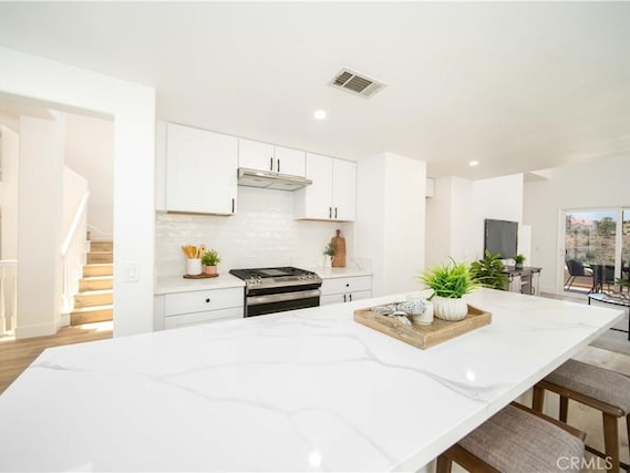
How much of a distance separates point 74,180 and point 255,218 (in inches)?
142

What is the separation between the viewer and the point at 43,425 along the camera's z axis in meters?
0.60

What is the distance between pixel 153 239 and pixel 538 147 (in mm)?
3817

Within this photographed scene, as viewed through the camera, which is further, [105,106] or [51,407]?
[105,106]

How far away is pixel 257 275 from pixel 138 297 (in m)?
1.01

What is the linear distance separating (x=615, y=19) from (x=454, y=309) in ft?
4.93

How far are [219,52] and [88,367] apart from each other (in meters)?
1.58

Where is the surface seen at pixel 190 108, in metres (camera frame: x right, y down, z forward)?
(-0.98, -1.01, 2.13)

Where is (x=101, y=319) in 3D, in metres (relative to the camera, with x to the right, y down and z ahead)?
(-2.79, 1.08, 3.52)

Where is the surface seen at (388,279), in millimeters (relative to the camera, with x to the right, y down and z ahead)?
(854, 504, 3141)

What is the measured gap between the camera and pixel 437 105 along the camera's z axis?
6.67ft

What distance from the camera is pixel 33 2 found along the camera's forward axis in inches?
47.0

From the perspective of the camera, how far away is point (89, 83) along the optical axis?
5.51 ft

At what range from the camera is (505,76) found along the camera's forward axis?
65.0 inches

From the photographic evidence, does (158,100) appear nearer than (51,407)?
No

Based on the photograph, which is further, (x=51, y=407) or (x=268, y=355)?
(x=268, y=355)

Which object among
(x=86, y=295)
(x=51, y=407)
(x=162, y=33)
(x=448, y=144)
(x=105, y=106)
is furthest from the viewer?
(x=86, y=295)

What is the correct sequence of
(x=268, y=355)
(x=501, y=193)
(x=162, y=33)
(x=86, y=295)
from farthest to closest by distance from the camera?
1. (x=501, y=193)
2. (x=86, y=295)
3. (x=162, y=33)
4. (x=268, y=355)

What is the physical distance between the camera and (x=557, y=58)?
1.47m

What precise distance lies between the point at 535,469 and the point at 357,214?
287 centimetres

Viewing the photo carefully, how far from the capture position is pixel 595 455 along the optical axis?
154cm

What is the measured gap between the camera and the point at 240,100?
2.00m

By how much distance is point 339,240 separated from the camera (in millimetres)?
3620
